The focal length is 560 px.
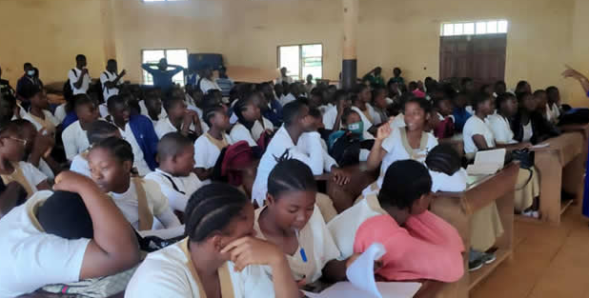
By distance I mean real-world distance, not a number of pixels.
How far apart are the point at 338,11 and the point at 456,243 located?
42.7ft

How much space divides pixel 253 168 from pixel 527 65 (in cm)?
988

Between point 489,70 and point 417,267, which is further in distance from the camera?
point 489,70

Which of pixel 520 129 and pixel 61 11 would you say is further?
pixel 61 11

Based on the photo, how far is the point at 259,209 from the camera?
2.17 metres

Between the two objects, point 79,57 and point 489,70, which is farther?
point 489,70

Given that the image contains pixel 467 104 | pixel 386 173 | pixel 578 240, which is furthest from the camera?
pixel 467 104

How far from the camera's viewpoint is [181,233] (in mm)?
2278

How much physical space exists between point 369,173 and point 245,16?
12937 millimetres

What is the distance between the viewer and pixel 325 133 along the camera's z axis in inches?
209

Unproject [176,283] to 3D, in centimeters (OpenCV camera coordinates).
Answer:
(-29, 33, 138)

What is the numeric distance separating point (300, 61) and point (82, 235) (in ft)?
46.4

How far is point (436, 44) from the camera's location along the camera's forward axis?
43.6 feet

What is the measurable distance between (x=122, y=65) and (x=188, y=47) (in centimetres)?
232

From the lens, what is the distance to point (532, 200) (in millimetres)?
5243

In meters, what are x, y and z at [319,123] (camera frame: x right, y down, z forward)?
(0.20, -0.20, 4.39)

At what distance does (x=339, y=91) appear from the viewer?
6.89 meters

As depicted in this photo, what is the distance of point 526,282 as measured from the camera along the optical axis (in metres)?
3.89

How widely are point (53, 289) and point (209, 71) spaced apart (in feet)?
33.1

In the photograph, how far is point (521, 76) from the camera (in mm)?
12376

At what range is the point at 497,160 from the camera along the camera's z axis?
413 cm

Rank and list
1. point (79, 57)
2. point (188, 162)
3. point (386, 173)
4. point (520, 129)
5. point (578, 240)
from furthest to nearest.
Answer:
1. point (79, 57)
2. point (520, 129)
3. point (578, 240)
4. point (188, 162)
5. point (386, 173)

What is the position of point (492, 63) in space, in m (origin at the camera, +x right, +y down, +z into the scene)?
(4.40, -1.91, 12.70)
